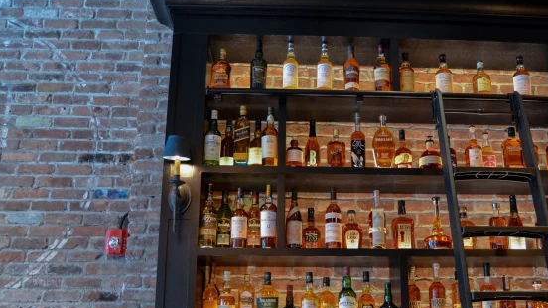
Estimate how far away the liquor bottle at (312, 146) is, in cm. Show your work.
Endpoints: (311, 120), (312, 166)
Real span ≈ 25.0 cm
Apparent span = √((312 - 311)² + (166 - 120)²) = 46 px
Focal length ≈ 590 px
Depth = focal length × real span / apparent span = 590 × 25.0 / 46 = 320.7 cm
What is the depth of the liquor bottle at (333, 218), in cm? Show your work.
Endpoints: (333, 187), (333, 248)
Real span ≈ 31.3 cm
Apparent span = 248 - 187 = 61 px
Depth = focal length × real span / apparent span = 590 × 31.3 / 61 = 302.7 cm
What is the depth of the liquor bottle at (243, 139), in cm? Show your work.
Endpoints: (241, 105), (241, 165)
Real span ≈ 31.3 cm
Apparent span = 165 - 105 = 60 px
Depth = focal length × real span / apparent span = 590 × 31.3 / 60 = 307.8 cm
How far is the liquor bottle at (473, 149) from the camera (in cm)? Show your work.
Endpoints: (471, 126), (474, 167)
Real span ≈ 22.3 cm
Apparent span = √((474 - 471)² + (167 - 126)²) = 41 px
Depth = focal length × real span / apparent span = 590 × 22.3 / 41 = 320.9 cm
